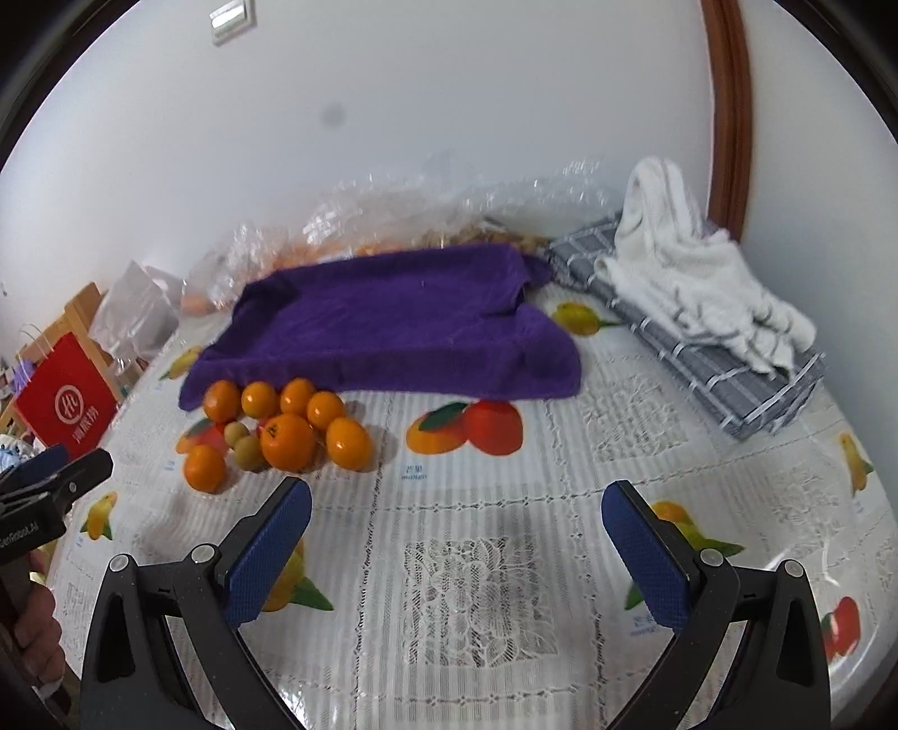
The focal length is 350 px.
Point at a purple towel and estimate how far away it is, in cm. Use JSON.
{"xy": [435, 320], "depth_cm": 34.5}
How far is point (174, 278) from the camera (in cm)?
55.8
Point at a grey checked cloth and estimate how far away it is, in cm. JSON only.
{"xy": [746, 401], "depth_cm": 19.3}
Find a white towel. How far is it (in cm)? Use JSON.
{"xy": [690, 279], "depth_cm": 25.0}
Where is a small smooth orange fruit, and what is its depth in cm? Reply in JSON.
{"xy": [351, 447], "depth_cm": 21.8}
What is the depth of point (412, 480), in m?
0.220
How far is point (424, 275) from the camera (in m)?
0.416
